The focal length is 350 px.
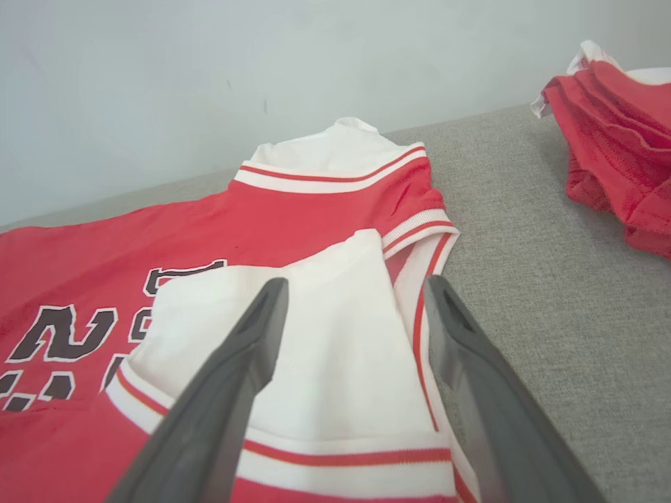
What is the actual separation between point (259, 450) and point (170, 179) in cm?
53.5

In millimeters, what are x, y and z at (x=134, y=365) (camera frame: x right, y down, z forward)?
(-97, 55, 171)

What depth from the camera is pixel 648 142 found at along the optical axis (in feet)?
0.458

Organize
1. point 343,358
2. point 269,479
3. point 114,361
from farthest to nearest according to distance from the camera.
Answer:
point 114,361
point 343,358
point 269,479

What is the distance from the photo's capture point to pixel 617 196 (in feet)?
0.462

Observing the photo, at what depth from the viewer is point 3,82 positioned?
1.629 ft

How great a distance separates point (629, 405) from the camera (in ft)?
0.369

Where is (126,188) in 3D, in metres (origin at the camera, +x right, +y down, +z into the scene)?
(-0.336, -0.100, 0.595)

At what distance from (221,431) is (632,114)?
0.210 meters

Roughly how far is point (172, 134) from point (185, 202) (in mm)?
266

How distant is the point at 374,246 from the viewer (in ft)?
0.621

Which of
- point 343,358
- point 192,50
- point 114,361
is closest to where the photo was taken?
point 343,358

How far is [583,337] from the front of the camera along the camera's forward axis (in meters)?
0.134

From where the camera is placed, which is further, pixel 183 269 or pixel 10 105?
pixel 10 105

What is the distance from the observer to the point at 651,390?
4.45 inches

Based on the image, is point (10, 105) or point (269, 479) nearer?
point (269, 479)

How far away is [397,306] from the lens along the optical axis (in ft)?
0.540

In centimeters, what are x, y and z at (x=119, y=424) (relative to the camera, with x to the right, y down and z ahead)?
(-9.7, 7.8, 15.6)

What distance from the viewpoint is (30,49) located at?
1.526 ft

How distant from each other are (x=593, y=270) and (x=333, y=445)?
14.4 centimetres

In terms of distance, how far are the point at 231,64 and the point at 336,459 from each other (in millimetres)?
470

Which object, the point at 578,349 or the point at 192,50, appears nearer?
the point at 578,349

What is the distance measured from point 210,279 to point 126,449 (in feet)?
0.289
